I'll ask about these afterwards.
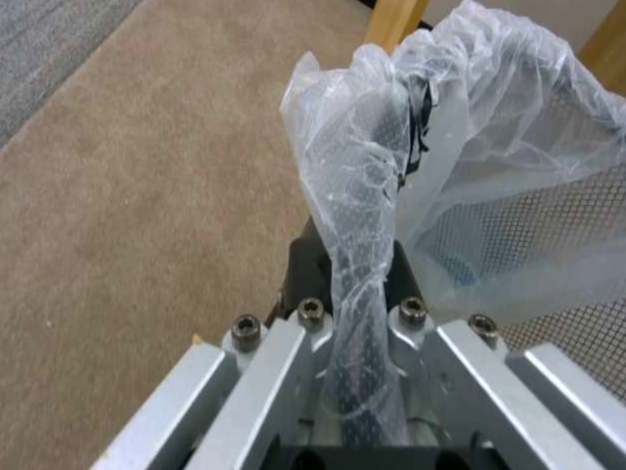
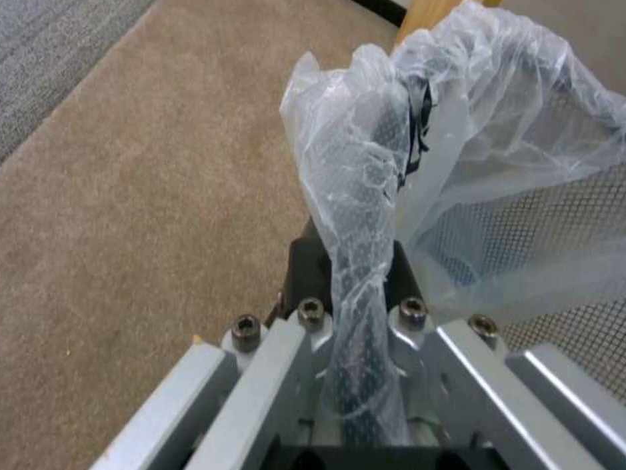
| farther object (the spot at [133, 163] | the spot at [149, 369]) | The spot at [133, 163] |
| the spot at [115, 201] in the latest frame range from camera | 41.9 cm |
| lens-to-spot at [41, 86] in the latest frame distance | 46.8 cm |
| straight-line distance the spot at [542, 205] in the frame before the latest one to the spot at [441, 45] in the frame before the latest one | 11.1 cm |
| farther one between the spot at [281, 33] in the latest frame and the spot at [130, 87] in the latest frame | The spot at [281, 33] in the latest frame |
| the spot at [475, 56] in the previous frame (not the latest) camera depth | 12.5 cm |
